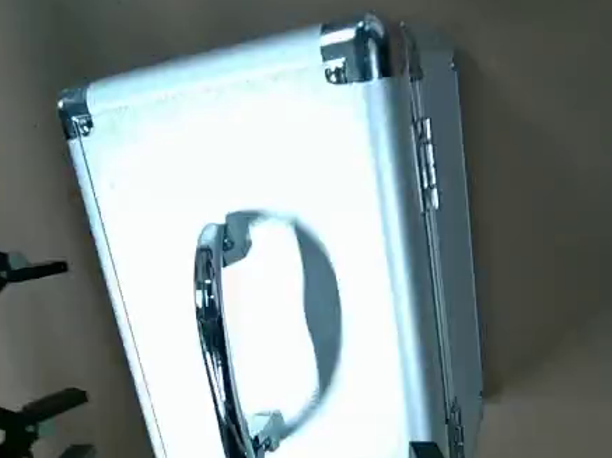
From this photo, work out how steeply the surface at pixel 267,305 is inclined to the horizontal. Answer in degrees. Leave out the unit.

2

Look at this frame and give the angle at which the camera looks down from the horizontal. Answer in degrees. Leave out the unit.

62

